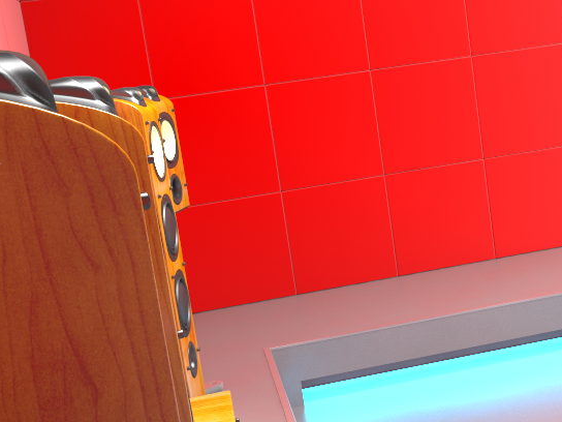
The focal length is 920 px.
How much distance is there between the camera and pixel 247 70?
166 inches

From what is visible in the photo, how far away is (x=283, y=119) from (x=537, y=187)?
130 centimetres

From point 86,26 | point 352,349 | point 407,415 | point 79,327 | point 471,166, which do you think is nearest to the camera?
point 79,327

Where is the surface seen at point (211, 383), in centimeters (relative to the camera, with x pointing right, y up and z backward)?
(-24, -59, -320)

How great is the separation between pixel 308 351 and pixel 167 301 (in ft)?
8.73

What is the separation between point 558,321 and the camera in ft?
12.1

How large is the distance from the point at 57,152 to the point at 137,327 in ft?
0.31

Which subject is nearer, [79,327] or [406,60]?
[79,327]

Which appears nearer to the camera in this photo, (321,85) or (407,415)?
(407,415)

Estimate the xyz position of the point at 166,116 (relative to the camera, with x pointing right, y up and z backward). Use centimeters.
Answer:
(-37, 31, -301)

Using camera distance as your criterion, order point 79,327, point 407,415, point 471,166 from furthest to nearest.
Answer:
point 471,166 → point 407,415 → point 79,327

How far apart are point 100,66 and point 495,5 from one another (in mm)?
1857

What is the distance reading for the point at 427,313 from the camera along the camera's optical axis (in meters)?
3.70

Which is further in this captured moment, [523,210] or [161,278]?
[523,210]

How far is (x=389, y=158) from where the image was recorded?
4.34 m

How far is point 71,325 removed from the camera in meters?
0.46

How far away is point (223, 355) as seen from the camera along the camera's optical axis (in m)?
3.59

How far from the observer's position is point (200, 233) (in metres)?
4.29

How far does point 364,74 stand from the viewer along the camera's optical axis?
4.28m

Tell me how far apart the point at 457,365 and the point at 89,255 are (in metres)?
3.47

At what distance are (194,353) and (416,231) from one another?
2045 millimetres

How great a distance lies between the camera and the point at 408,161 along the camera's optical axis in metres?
4.35

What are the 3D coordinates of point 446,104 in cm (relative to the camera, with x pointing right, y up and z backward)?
(79, 51, -434)
